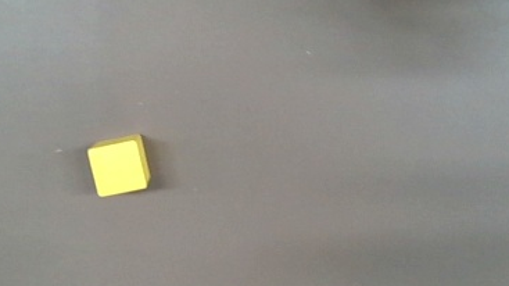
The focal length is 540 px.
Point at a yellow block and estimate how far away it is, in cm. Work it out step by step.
Location: (119, 167)
Edge pixels: (91, 171), (145, 160)
Size in the image = √((145 − 91)² + (171 − 160)²) = 55 px
True size ≈ 5.6 cm
Depth = focal length × true size / size in the image = 540 × 5.6 / 55 = 55.0 cm
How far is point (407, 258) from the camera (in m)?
0.602
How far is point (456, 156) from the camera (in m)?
0.578
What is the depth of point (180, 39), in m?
0.558
